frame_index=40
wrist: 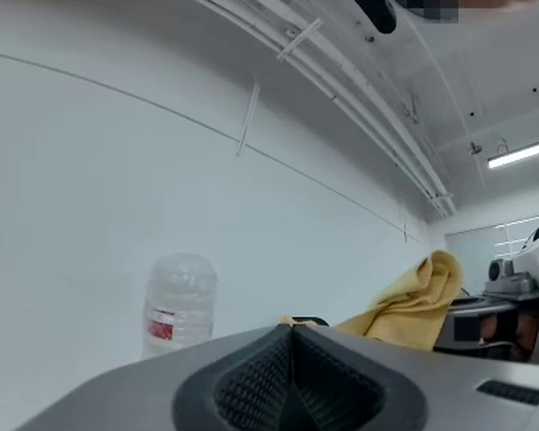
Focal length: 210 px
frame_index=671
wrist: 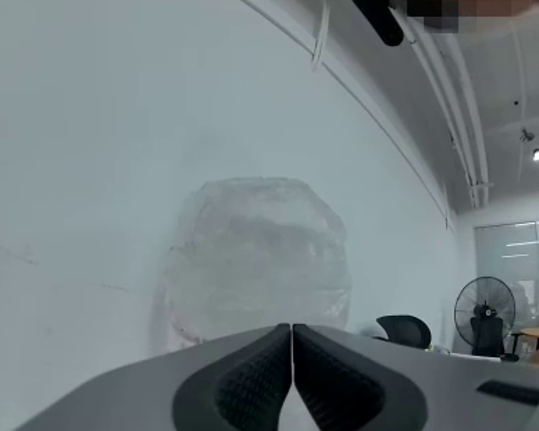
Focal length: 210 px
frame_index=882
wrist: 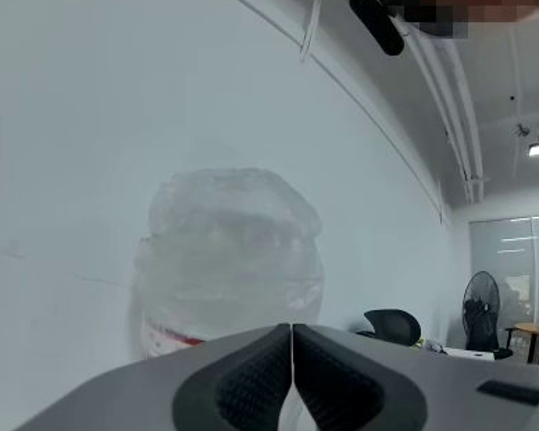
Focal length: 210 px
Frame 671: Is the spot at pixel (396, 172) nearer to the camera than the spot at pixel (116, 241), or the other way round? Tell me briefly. Should be the spot at pixel (116, 241).
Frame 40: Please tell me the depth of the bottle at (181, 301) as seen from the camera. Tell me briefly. About 2.1 ft.
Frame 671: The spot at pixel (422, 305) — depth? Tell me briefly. 4.0 ft.
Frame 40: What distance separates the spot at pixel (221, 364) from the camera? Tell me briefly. Depth: 0.2 ft.
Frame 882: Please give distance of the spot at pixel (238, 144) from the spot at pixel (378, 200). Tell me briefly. About 2.6 ft, straight-line.
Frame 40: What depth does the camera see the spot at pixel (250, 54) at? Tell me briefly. Looks like 4.8 ft.
